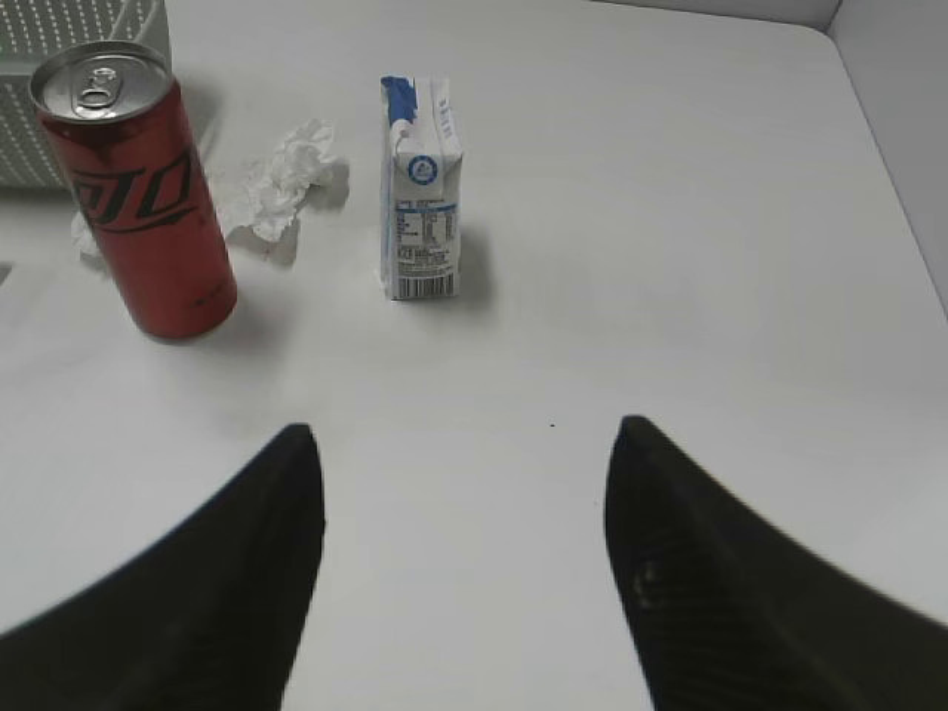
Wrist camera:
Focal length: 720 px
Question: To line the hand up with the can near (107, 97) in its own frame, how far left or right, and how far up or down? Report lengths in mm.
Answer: The gripper should go 134 mm to the left and 38 mm up.

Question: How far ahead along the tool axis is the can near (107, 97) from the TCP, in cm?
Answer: Approx. 19.5 cm.

